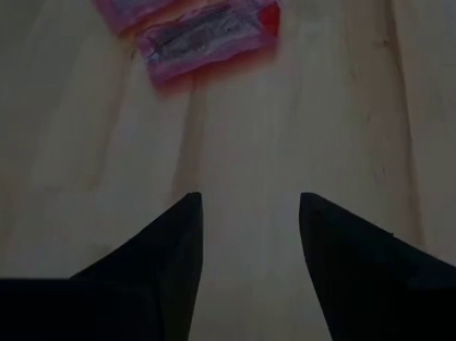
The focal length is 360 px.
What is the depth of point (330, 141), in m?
0.213
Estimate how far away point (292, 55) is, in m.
0.244
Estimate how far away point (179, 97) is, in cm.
23.7
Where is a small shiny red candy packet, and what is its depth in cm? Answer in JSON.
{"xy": [231, 28], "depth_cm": 25.2}
